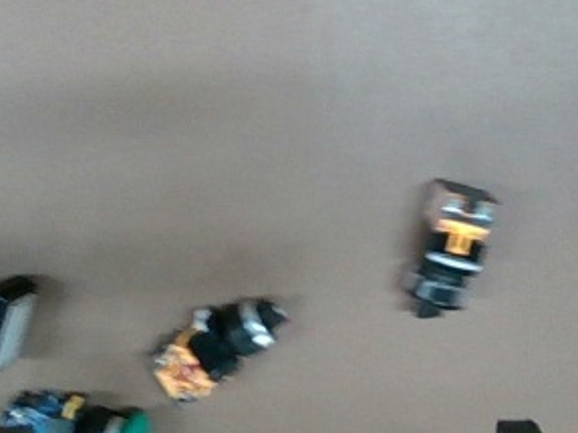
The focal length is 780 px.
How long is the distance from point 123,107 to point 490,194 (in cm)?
21.6

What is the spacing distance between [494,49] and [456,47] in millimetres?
22

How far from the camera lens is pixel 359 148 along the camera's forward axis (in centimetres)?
44.4

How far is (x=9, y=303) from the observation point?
17.17 inches

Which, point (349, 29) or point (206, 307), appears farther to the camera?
point (206, 307)

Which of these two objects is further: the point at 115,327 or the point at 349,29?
the point at 115,327

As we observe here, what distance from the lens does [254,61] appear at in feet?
1.427

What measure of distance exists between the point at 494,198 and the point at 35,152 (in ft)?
0.868

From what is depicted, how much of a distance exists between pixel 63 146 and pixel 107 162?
2.7 cm

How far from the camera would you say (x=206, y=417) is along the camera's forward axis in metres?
0.480

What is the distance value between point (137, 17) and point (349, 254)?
0.181m

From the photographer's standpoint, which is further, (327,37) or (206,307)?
(206,307)

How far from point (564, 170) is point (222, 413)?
0.814ft

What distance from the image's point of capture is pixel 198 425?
1.577 ft

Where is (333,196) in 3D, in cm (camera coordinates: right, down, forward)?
(2.6, -1.2, 45.0)

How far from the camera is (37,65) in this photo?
439 millimetres

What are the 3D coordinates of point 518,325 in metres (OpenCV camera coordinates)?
(0.136, 0.064, 0.464)

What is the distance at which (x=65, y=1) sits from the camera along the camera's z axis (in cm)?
43.1

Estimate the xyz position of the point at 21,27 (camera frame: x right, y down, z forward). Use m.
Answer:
(-0.150, -0.106, 0.434)

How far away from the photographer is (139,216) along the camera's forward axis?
455 mm

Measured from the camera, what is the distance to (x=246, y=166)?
44.7 centimetres
